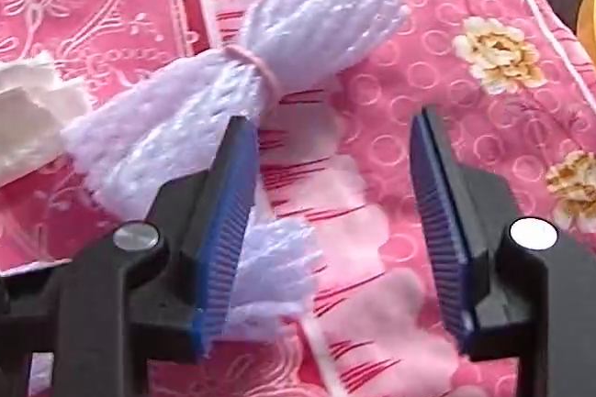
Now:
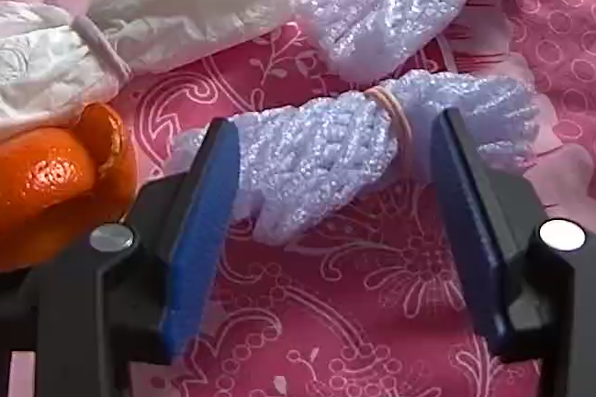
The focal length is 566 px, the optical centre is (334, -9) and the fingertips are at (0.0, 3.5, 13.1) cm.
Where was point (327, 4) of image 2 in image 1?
[91, 139]
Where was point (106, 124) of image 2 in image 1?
out of view
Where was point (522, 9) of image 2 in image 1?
[355, 101]
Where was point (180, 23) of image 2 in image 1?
out of view
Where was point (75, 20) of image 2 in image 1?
out of view
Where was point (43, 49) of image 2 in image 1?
out of view
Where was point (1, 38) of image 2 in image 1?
out of view
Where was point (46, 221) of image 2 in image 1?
out of view
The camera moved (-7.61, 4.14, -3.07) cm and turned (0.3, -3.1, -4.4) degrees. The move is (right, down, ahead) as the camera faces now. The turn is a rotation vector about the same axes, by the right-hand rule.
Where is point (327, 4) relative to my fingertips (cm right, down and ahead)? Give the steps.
In image 1: (91, 139)
Lens distortion: too large to triangulate
Estimated depth ≈ 21.3 cm
Right of the camera = (x - centre x) × depth / focal length = (327 - 334) × 21.3 / 566 = -0.3 cm
Down from the camera = (y - centre y) × depth / focal length = (4 - (-9)) × 21.3 / 566 = 0.5 cm
Offset = (right, down, depth) - fingertips = (-0.3, 0.5, 21.3) - (0.0, 3.5, 13.1) = (-0.3, -3.0, 8.2) cm
Between the fingers? no
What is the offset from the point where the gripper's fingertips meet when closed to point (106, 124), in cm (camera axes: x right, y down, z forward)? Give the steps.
In image 1: out of view, so can't triangulate
Estimated depth ≈ 15.2 cm
Right of the camera ≈ -6.6 cm
Down from the camera ≈ 3.9 cm
Offset = (right, down, depth) - fingertips = (-6.6, 3.9, 15.2) - (0.0, 3.5, 13.1) = (-6.6, 0.4, 2.1) cm
Between the fingers? no
